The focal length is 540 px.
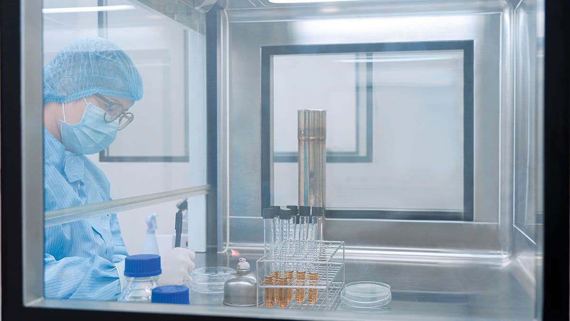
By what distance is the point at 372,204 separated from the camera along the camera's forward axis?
1602mm

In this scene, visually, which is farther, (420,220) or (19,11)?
(420,220)

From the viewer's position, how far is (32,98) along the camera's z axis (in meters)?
0.81

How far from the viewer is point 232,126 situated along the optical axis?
5.57ft

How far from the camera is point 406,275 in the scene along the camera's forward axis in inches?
54.5

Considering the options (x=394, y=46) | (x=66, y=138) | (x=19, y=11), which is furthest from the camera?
(x=394, y=46)

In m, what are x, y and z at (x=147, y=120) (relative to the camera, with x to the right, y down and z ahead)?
(-0.38, -0.11, 1.51)

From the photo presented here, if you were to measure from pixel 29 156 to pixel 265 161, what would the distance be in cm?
92

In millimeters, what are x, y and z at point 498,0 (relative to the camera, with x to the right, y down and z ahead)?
(592, -443, 1495)

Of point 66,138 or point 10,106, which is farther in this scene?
point 66,138

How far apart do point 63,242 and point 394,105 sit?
0.98m

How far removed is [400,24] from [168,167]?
795 mm

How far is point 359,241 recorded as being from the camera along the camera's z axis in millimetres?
1589

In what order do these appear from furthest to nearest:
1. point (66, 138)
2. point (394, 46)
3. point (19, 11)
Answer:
point (394, 46)
point (66, 138)
point (19, 11)

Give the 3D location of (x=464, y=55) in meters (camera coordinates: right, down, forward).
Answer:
(0.52, -0.30, 1.55)

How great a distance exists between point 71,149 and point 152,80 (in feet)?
0.99

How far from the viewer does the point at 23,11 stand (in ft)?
2.62

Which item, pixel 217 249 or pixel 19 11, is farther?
pixel 217 249

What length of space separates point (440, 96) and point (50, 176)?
42.1 inches

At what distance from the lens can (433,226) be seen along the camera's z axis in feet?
5.14

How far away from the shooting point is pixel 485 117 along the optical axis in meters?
1.53

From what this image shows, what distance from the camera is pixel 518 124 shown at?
115 centimetres

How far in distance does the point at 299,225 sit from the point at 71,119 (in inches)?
24.6
